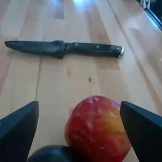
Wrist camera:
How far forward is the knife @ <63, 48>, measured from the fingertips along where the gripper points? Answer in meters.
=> 0.145 m in the pointing direction.
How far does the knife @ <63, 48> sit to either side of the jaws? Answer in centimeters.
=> About 1.9 cm to the left, I think.
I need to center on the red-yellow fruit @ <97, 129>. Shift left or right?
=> Right, no doubt.
